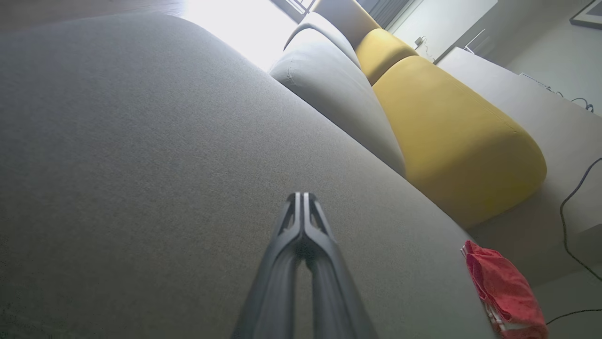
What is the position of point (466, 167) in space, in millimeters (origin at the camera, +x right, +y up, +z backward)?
(542, -15, -741)

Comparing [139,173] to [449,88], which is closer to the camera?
[139,173]

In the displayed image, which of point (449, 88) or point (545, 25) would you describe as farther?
point (545, 25)

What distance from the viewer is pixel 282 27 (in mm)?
2577

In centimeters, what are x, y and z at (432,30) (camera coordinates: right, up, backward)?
(122.2, 122.1, -207.1)

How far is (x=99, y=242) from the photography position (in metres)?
0.14

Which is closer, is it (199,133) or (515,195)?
(199,133)

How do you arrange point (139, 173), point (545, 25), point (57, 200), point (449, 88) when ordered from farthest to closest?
1. point (545, 25)
2. point (449, 88)
3. point (139, 173)
4. point (57, 200)

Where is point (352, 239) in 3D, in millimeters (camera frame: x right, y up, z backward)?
(65, -95, -285)

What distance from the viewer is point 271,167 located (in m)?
0.27

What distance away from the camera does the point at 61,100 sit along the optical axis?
0.18m

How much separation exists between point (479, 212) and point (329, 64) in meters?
0.79

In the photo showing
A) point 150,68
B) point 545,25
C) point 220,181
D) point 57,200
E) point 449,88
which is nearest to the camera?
point 57,200

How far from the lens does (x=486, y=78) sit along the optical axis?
126.1 cm

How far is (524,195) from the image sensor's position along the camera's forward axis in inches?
29.32

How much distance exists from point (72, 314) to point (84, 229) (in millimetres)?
49

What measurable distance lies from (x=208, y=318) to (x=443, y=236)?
1.602 feet

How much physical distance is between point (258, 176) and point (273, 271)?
190mm

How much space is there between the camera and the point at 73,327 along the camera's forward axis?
0.403ft

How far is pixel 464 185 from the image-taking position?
76.4 cm

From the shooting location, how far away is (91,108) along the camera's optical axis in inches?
7.47

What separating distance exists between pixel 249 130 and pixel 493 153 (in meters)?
0.78

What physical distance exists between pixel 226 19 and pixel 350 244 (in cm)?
191.2
